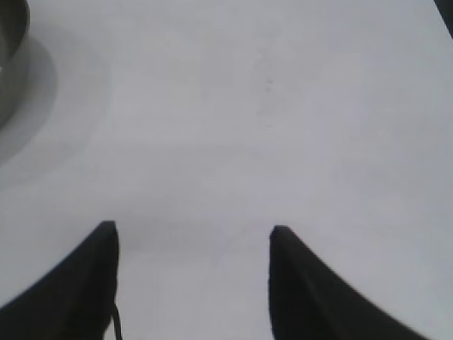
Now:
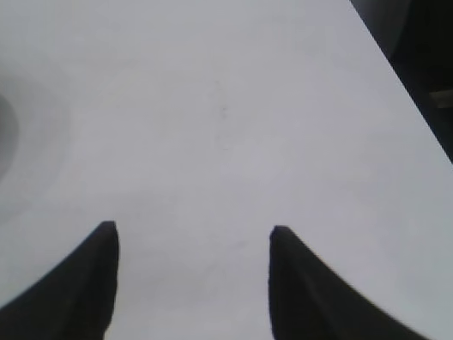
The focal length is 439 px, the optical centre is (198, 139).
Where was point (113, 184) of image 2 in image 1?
[148, 149]
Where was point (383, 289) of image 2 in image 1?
[420, 291]
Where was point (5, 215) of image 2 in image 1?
[39, 169]
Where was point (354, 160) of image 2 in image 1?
[405, 149]
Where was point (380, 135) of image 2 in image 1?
[436, 125]
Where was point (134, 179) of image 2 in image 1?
[169, 146]
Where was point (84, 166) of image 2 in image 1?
[120, 127]
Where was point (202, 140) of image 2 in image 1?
[243, 112]
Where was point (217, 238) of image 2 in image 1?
[250, 217]
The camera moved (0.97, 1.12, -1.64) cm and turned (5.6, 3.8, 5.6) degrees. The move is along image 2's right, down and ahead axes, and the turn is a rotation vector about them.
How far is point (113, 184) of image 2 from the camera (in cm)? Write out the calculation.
Same point in image 1: (148, 149)
Lens distortion: small
Corrected for the turn = (148, 149) rotated by (-5.6, -3.8, -5.6) degrees = (121, 199)
Shift in y = 199 - 184 = 15 px
Pixels from centre = 199 - 139 = 60 px
Depth = (focal length * move down - pixels from centre * move ahead) / shift = (439 * 1.12 - 60 * (-1.64)) / 15 = (491.68 - (-98.4)) / 15 = 590.08 / 15 = 39.3 cm
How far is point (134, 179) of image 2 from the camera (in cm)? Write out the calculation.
Same point in image 1: (169, 146)
Lens distortion: small
Corrected for the turn = (169, 146) rotated by (-5.6, -3.8, -5.6) degrees = (142, 194)
Shift in y = 194 - 179 = 15 px
Pixels from centre = 194 - 139 = 55 px
Depth = (focal length * move down - pixels from centre * move ahead) / shift = (439 * 1.12 - 55 * (-1.64)) / 15 = (491.68 - (-90.2)) / 15 = 581.88 / 15 = 38.8 cm
